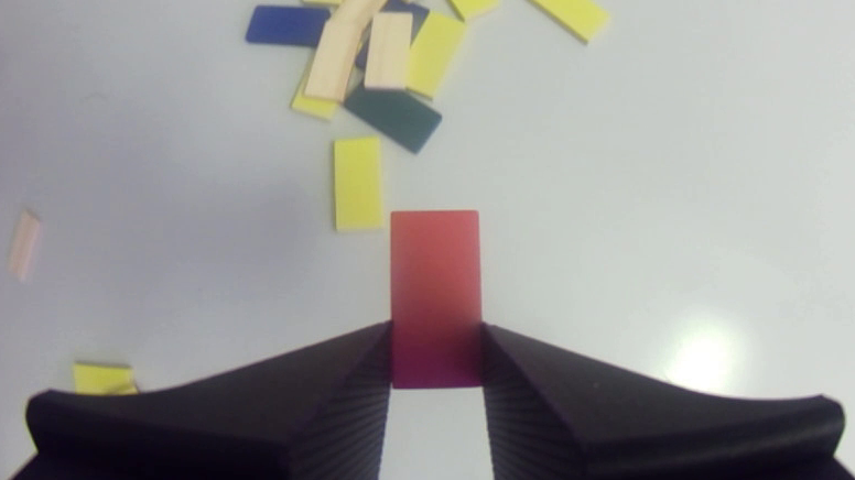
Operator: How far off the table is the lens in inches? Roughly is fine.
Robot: 9 in
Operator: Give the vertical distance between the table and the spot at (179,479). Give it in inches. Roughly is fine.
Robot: 7 in
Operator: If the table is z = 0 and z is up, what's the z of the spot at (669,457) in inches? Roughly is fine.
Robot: 7 in
